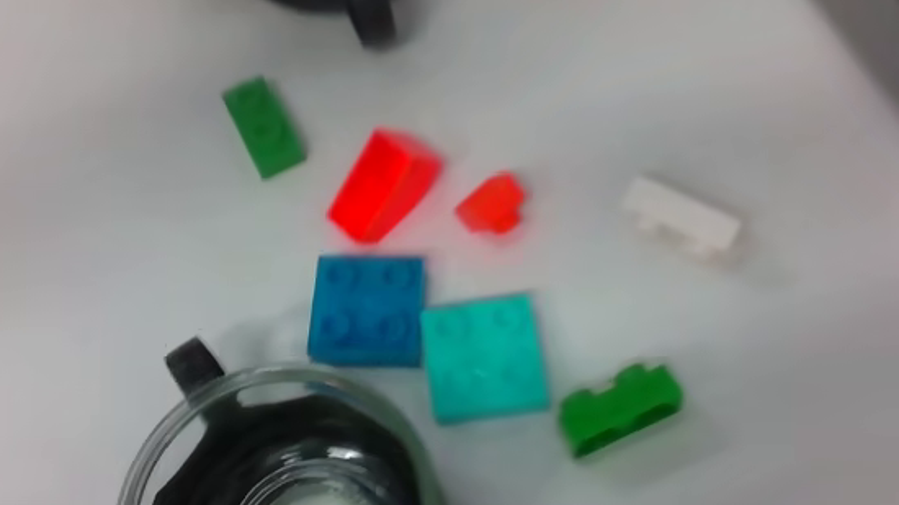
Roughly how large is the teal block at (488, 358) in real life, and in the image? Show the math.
Real size ~ 3.2 cm
Opposite edges: (427, 369), (542, 350)
Size in the image = sqrt((542 - 427)**2 + (369 - 350)**2) = 117 px
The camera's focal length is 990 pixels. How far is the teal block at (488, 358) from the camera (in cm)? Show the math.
Distance = focal length * real size / size in the image = 990 * 3.2 / 117 = 27.1 cm
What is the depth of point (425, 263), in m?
0.297
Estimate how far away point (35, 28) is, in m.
0.362
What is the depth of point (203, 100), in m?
0.336
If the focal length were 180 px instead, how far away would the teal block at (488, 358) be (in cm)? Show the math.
Distance = focal length * real size / size in the image = 180 * 3.2 / 117 = 4.9 cm
